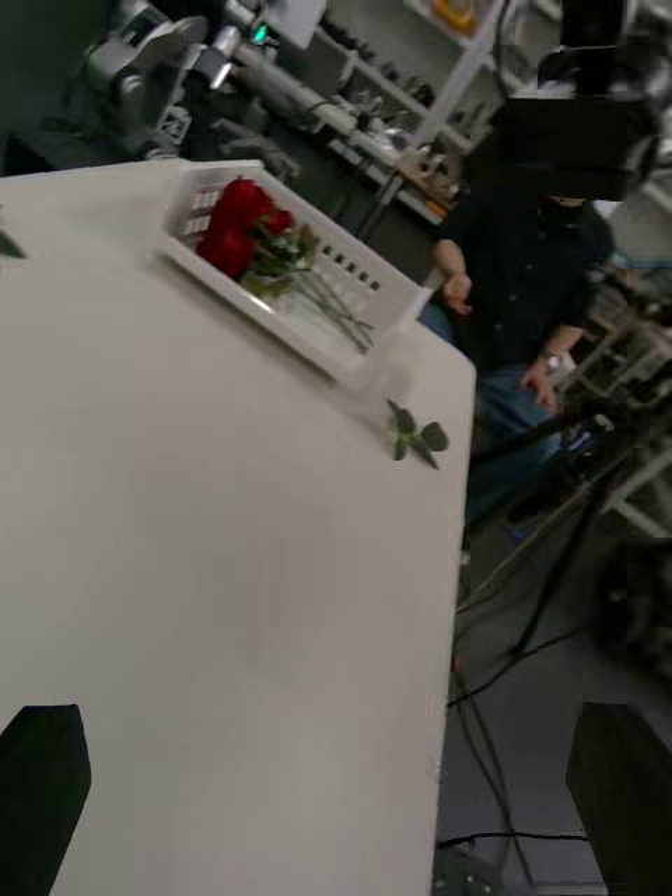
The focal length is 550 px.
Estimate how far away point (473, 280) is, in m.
1.71
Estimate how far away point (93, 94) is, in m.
1.90
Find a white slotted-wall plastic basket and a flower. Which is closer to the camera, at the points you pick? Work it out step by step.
White slotted-wall plastic basket: pixel (377, 294), depth ≈ 92.4 cm
Flower: pixel (231, 254), depth ≈ 74.1 cm
Comparison: 74.1 < 92.4
Closer to the camera: flower
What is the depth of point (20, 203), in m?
0.67
